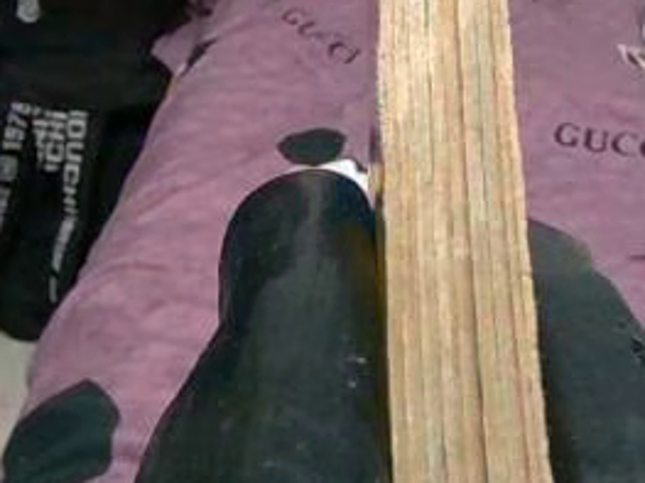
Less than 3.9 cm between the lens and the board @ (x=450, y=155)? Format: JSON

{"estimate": false}

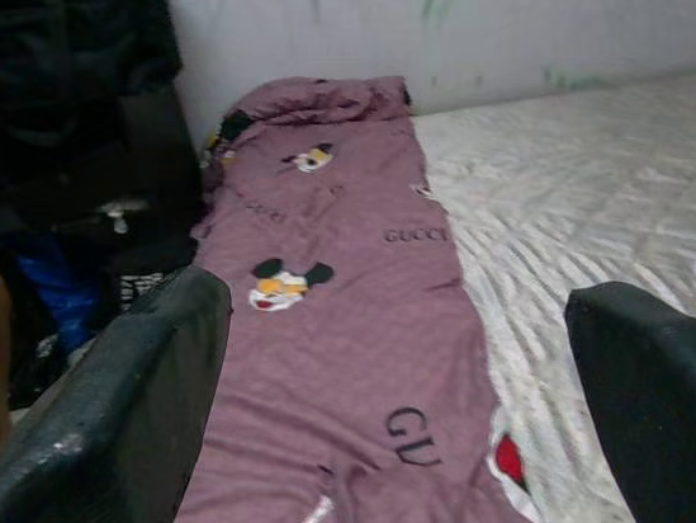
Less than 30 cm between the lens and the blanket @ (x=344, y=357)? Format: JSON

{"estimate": false}

